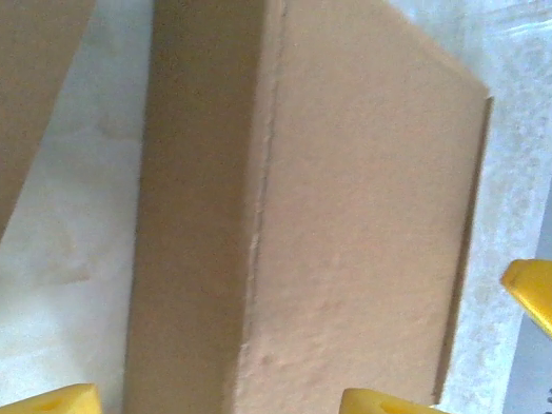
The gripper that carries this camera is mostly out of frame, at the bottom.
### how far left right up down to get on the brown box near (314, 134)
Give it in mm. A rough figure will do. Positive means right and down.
[+26, -52]

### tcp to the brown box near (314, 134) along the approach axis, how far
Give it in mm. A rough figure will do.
48

